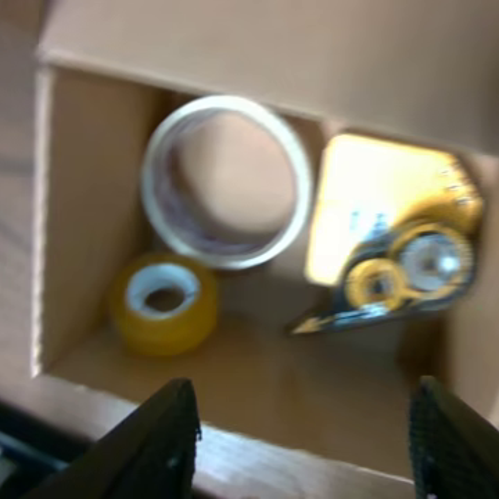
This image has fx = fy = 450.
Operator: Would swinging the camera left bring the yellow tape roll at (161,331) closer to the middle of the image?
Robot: yes
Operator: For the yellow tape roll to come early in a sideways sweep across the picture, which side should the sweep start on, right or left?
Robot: left
